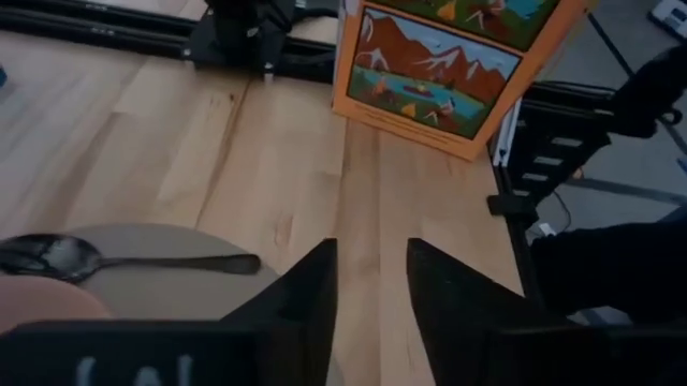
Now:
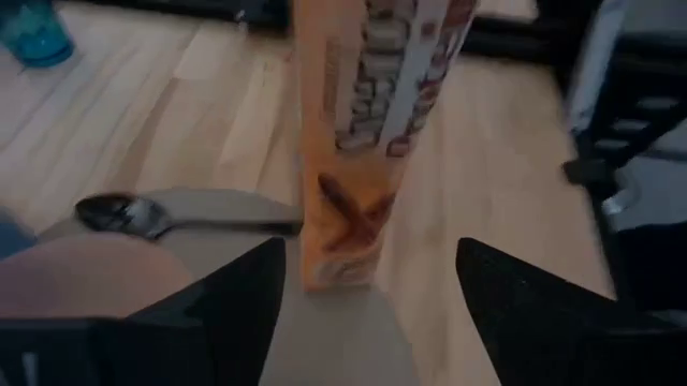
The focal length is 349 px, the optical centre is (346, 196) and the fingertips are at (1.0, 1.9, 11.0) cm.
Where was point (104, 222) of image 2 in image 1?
[22, 265]
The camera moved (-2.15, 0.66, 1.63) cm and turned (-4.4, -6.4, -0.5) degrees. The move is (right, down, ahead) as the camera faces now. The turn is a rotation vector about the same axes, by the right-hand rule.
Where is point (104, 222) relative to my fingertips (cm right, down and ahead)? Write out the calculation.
Same point in image 1: (22, 265)
Lens distortion: small, but the shift is too small to rely on once the turn is undone
Depth: about 28.0 cm
Right of the camera: about -19.6 cm
Down from the camera: about 2.1 cm
Offset = (right, down, depth) - fingertips = (-19.6, 2.1, 28.0) - (1.0, 1.9, 11.0) = (-20.6, 0.2, 17.0) cm
Between the fingers? no
